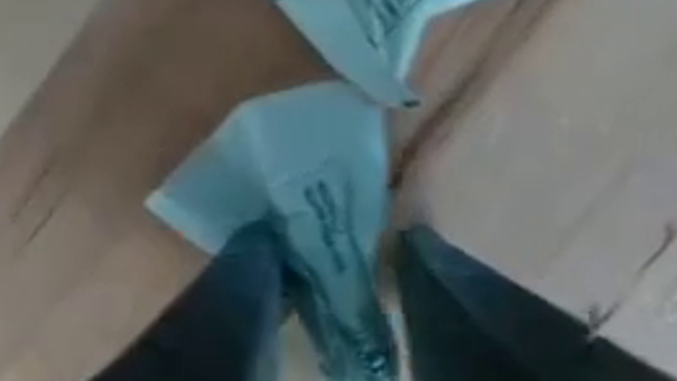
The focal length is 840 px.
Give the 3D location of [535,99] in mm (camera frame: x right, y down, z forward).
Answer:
(21, -10, 92)

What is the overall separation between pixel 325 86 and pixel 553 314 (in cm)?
3.2

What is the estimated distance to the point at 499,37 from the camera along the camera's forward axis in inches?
3.48

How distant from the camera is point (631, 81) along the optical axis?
0.092m

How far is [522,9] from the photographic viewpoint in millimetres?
87

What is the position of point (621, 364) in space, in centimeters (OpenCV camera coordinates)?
(2.3, 1.4, 7.3)

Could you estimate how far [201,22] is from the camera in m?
0.086

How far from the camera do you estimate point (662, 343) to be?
11.1 cm

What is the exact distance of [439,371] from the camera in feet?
0.301

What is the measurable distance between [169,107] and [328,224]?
0.022m

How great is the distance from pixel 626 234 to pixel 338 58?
1.65 inches

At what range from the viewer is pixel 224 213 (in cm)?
9.4

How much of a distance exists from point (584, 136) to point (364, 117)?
0.024 meters

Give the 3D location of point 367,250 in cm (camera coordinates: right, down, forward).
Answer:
(0.3, 0.6, 9.5)

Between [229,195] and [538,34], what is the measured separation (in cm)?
3.7

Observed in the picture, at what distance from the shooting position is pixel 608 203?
0.100 m

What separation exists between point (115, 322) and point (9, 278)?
0.014 meters

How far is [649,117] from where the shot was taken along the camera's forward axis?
3.73 inches
